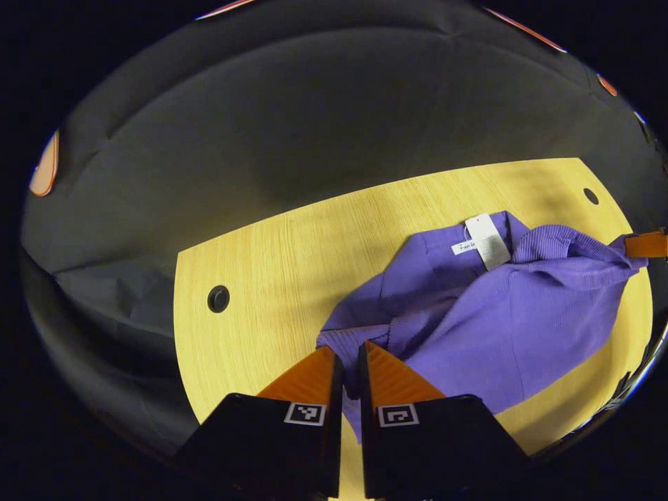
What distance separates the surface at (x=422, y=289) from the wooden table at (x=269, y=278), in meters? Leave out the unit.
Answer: 0.240
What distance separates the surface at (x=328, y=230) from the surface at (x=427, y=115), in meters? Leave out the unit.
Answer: 0.265
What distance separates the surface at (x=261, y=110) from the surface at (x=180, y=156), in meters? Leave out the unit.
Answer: 0.142
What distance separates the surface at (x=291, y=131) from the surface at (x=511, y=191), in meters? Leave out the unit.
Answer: 0.407
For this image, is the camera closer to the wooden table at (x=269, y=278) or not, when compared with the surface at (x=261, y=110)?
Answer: No.
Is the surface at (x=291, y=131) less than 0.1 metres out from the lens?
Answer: No.
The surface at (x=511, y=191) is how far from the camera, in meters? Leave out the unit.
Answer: 0.315
